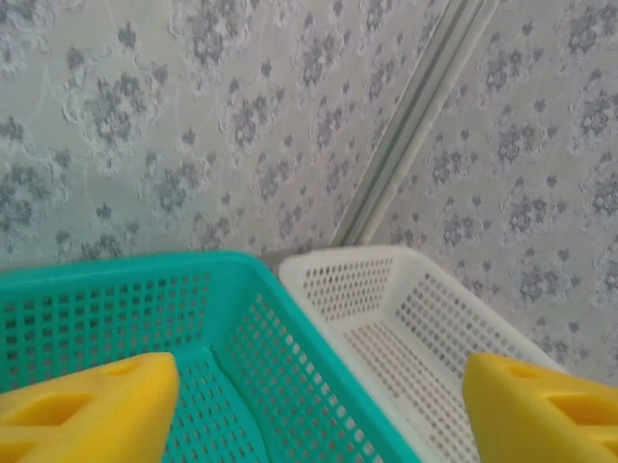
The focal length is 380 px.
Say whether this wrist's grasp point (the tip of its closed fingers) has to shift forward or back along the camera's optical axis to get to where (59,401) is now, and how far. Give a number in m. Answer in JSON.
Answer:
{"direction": "back", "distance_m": 0.020}

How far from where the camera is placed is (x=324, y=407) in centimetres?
30.2

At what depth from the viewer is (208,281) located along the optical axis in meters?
0.359

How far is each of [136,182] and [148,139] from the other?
0.121 ft

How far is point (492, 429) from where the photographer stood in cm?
8.0

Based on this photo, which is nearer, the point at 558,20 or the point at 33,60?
the point at 33,60

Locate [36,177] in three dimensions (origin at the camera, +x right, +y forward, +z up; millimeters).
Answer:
(-178, 240, 35)

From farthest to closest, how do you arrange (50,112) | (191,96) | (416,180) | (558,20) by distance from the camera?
(416,180)
(558,20)
(191,96)
(50,112)

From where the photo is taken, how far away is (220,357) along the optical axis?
382mm

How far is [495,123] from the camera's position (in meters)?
0.460

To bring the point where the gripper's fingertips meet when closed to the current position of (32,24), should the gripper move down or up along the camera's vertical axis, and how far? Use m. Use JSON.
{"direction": "up", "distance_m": 0.143}

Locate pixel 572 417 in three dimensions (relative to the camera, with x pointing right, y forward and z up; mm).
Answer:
(49, 71, -35)

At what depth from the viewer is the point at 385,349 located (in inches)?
19.35

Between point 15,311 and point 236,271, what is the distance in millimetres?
170

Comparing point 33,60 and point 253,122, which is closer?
point 33,60

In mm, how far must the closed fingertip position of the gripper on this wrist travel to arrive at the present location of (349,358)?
231

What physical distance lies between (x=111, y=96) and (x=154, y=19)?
0.184ft

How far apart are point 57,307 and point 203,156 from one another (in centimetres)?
16.0

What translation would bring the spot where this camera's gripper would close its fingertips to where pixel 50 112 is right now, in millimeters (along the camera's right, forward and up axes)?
(-159, 131, 107)

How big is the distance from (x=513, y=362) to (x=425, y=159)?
0.472 metres

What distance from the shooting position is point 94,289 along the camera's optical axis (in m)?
0.293

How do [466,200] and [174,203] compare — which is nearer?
[174,203]

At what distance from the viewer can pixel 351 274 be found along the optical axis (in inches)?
18.74

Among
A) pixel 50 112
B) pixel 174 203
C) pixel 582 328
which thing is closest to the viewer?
pixel 50 112

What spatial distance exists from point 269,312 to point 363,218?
272 mm

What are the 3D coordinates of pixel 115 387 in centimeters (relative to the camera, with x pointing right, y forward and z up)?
(-3.9, 7.3, -3.0)

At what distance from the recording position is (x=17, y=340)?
0.877 feet
